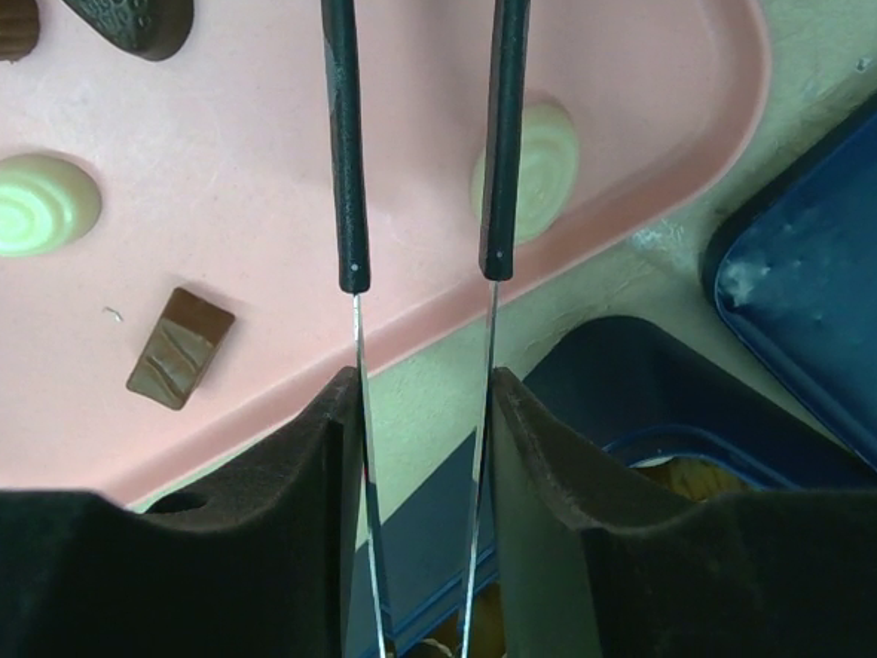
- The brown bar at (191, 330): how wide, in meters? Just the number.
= 0.019
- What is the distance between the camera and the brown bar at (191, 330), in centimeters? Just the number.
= 19.2
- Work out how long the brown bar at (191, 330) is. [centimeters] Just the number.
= 3.5
